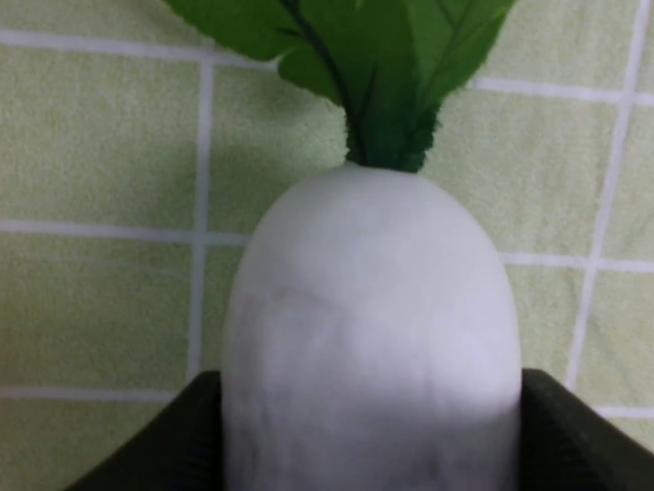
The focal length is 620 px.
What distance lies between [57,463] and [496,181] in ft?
0.574

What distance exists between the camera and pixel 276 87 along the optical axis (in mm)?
194

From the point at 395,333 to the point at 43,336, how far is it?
15.7 centimetres

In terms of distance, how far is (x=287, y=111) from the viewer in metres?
0.196

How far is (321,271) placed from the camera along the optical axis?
88mm

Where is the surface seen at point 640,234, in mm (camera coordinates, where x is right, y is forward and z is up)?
(110, 213, 4)

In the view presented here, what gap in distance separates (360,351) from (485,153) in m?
0.136

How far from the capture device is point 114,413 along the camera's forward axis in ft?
0.688

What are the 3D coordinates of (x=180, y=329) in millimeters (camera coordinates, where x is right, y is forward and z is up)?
(-48, 207, -28)

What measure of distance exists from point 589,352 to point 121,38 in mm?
188

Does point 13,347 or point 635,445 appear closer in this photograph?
point 635,445

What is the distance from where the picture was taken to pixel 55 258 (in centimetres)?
19.9

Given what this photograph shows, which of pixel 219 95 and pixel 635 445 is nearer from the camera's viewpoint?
pixel 635 445

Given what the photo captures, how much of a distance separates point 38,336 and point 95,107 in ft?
0.248

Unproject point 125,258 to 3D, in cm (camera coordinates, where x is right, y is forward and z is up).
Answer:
(-6.4, 20.1, -0.4)

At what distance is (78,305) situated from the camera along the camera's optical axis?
0.663 feet

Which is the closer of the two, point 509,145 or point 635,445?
point 635,445

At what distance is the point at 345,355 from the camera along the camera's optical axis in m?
0.083

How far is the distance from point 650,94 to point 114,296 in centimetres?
18.9

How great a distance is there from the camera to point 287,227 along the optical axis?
0.095 m

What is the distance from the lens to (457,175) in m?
0.203

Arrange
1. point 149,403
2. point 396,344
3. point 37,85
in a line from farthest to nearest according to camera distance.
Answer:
point 149,403, point 37,85, point 396,344

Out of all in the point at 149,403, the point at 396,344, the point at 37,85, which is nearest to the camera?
the point at 396,344
